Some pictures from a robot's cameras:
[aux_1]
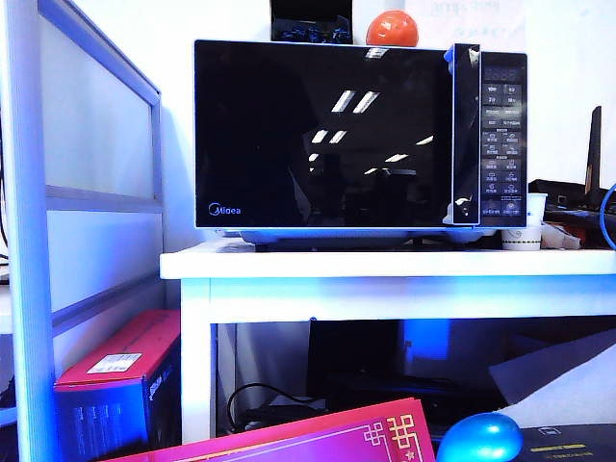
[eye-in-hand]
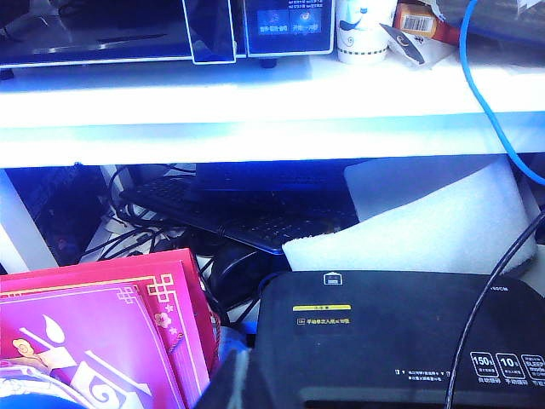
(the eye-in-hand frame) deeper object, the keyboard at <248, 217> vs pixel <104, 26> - The keyboard at <248, 217>.
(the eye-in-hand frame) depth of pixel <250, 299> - 65.6 cm.
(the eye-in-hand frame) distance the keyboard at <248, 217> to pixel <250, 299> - 14.1 cm.
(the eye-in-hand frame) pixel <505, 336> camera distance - 39.3 cm.
